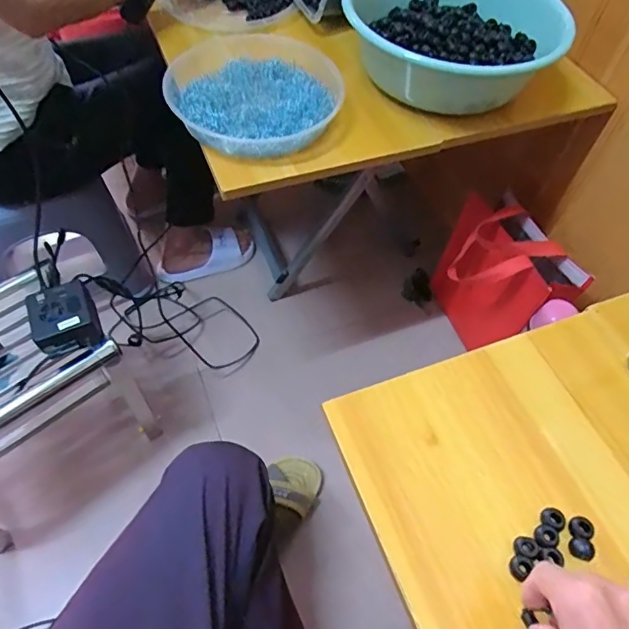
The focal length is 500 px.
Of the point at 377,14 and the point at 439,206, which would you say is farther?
the point at 439,206

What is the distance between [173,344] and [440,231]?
23.96 inches

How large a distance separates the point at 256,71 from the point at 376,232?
1.564ft

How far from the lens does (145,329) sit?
3.274ft

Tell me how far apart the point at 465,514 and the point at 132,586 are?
329 millimetres

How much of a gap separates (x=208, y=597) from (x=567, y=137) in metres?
0.836

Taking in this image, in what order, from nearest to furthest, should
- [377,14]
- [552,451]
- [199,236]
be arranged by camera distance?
1. [552,451]
2. [377,14]
3. [199,236]

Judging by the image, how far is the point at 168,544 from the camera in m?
0.510

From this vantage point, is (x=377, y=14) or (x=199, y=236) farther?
(x=199, y=236)

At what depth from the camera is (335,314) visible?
108.5 centimetres

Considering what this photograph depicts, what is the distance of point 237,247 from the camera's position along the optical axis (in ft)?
3.728

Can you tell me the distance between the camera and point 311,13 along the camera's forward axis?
755 millimetres

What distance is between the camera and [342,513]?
0.860 metres

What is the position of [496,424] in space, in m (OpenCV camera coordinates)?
(0.158, 0.095, 0.434)

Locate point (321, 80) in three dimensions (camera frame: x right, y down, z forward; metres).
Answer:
(0.009, -0.318, 0.681)

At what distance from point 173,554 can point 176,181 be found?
2.369 feet

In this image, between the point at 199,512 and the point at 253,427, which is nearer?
the point at 199,512

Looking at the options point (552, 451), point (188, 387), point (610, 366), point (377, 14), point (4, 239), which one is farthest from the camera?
point (188, 387)

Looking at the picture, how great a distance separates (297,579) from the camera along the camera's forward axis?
0.828 m

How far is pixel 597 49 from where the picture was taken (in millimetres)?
725

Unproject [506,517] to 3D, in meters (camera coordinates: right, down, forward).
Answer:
(0.156, 0.165, 0.407)

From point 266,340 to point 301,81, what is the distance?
1.728 feet

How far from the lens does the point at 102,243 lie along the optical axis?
960 millimetres
